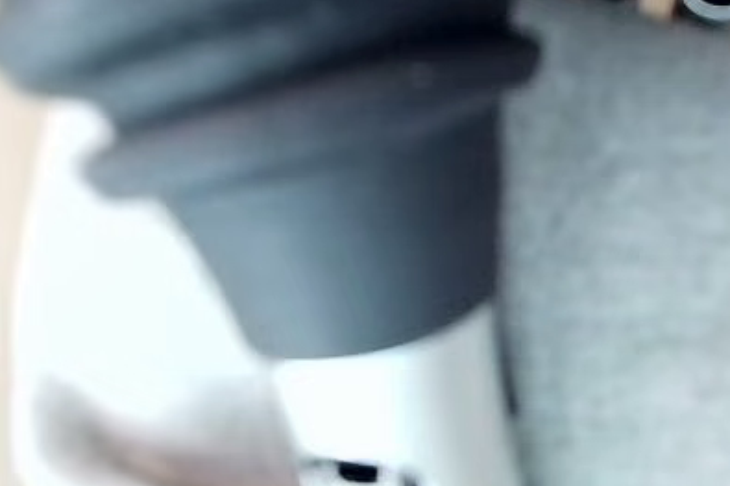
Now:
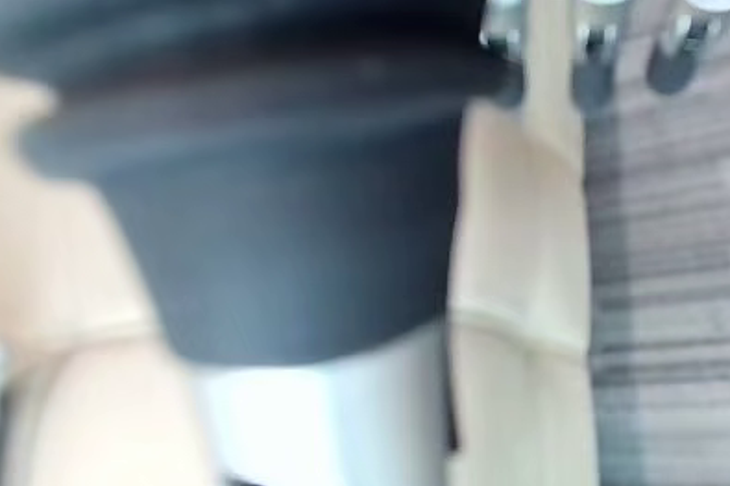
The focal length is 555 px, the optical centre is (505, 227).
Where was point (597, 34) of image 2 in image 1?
moved
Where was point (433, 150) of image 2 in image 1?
on the gripper
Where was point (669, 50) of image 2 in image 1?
moved
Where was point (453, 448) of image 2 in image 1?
on the gripper
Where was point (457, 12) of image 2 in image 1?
on the gripper
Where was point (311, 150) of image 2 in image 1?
on the gripper
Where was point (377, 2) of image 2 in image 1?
on the gripper
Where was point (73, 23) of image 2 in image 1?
on the gripper
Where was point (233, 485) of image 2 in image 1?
on the gripper
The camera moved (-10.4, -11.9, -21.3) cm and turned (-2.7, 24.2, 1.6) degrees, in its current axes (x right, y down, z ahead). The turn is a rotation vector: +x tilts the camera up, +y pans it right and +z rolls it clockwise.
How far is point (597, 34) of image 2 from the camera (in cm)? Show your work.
Same point in image 1: it moved, so can't triangulate
Depth ≈ 13.8 cm
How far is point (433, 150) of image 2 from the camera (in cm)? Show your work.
Same point in image 1: it moves with the camera, so can't triangulate
Depth ≈ 7.1 cm
